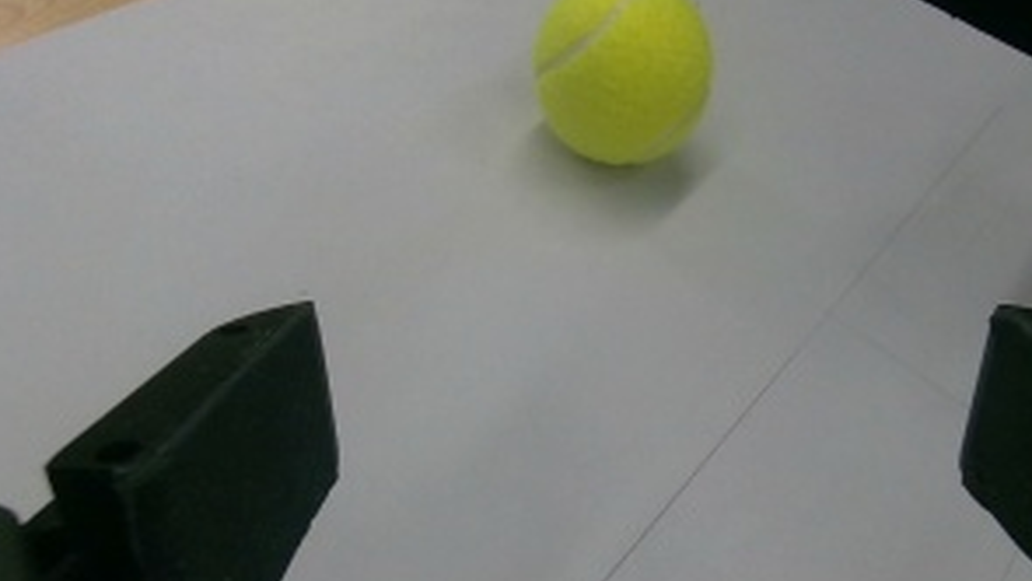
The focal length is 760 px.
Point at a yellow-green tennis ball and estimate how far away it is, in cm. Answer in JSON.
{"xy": [624, 64], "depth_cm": 25.2}
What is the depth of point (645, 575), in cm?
20.8
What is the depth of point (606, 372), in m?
0.24
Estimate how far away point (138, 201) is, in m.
0.25
